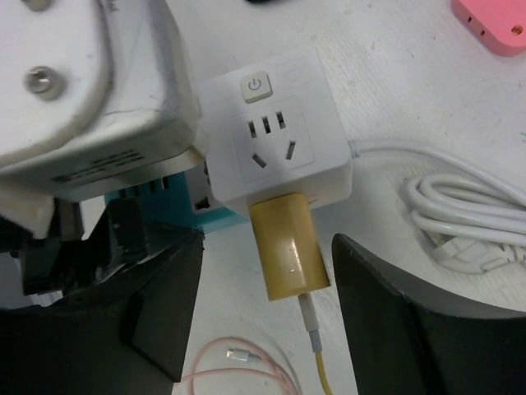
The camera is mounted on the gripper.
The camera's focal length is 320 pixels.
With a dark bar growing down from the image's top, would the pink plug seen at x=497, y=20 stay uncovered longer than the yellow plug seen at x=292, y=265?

no

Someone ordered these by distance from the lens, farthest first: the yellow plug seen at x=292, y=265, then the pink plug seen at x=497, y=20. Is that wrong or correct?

wrong

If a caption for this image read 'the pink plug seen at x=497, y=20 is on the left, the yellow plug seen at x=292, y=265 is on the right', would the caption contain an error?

yes

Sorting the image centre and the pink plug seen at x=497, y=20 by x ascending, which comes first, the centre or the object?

the centre

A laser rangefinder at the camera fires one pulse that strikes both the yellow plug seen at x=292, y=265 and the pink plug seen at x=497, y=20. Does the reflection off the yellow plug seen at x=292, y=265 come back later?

no

